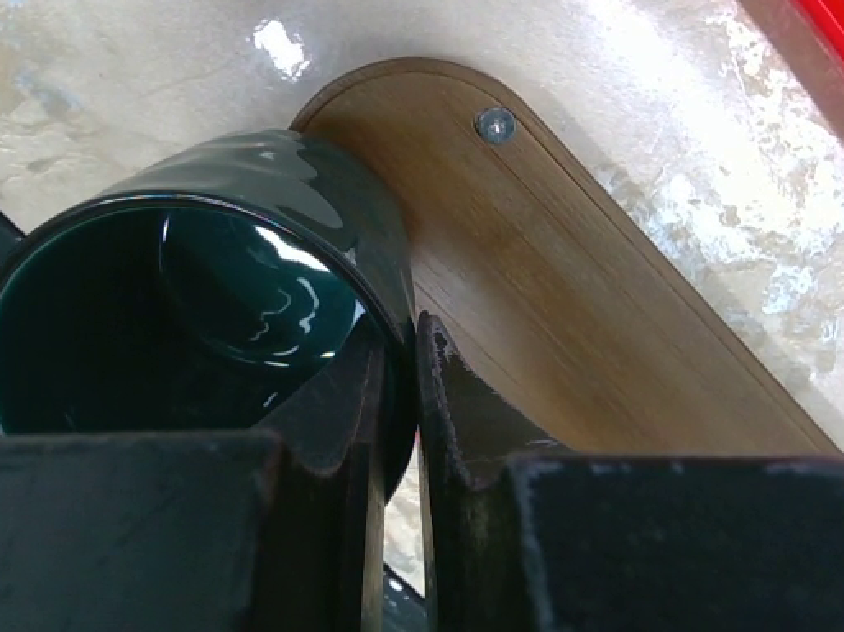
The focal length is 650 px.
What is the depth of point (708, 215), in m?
0.232
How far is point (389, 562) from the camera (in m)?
0.303
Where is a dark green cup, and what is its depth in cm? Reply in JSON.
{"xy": [174, 304], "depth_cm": 18.3}
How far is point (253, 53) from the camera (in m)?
0.234
